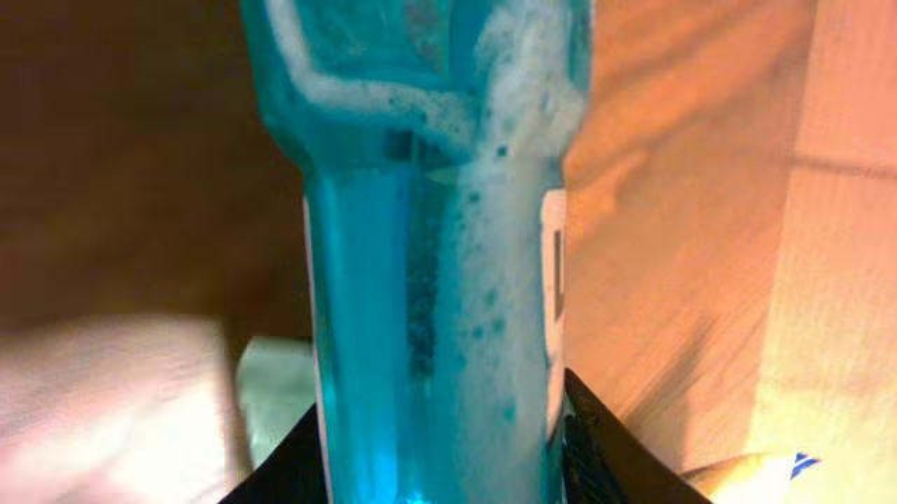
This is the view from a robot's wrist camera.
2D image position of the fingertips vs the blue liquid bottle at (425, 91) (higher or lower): lower
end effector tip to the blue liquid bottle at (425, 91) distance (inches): 2.6
